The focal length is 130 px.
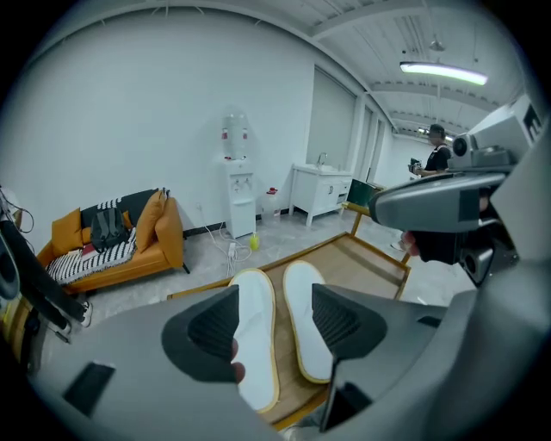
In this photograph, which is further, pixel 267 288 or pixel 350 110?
pixel 350 110

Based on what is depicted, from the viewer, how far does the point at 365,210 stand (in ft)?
1.451

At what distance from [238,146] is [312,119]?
1.369 metres

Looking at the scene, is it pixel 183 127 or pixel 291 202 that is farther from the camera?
pixel 291 202

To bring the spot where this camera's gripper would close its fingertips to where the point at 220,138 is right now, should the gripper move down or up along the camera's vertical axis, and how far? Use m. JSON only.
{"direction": "up", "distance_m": 0.920}

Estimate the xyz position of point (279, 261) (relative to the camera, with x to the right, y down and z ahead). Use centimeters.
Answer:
(1.1, 11.4, 35.9)

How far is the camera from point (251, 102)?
111.4 cm

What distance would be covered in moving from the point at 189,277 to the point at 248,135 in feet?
5.080

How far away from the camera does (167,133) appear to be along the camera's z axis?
0.860 meters

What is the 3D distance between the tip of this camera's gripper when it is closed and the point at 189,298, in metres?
0.076

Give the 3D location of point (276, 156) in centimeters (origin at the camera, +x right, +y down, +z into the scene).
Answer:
(1.9, -85.0, 158.2)

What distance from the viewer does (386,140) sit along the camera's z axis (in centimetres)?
301.3

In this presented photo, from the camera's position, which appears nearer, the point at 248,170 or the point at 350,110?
the point at 248,170

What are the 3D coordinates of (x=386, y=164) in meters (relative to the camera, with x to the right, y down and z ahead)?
(3.828, -1.972, 3.417)

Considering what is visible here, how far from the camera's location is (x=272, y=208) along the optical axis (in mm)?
1680

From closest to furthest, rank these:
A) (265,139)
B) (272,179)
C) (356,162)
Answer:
(265,139) < (272,179) < (356,162)

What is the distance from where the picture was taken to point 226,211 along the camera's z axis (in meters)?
1.422

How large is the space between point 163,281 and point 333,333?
1.363 meters

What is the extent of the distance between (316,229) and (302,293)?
161.4cm

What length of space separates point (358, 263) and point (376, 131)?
14.182 ft

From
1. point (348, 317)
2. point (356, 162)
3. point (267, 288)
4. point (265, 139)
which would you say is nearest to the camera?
point (348, 317)

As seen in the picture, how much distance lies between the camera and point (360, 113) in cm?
205.0

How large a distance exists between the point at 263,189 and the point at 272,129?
0.777 m

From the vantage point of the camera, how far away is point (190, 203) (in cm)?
129.3

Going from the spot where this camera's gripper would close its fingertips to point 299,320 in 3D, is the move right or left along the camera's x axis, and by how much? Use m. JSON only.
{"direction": "right", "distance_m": 0.038}

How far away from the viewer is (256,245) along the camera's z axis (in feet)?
4.346

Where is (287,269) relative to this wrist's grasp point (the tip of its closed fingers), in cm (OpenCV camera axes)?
(2.6, 7.4, 22.2)
